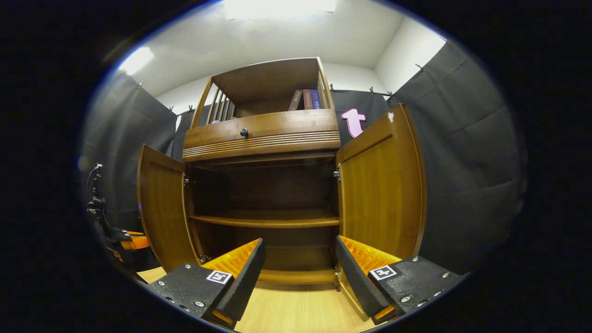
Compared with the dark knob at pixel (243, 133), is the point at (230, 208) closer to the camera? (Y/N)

N

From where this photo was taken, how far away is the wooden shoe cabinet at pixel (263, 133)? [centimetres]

I'd estimate 42.9 centimetres.

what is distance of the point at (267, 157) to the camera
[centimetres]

43.4 centimetres.

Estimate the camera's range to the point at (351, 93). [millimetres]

It's about 1116 millimetres away.

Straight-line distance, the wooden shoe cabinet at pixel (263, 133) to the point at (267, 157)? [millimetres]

Straight line: 86 millimetres.

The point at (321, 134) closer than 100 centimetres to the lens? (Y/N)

Y

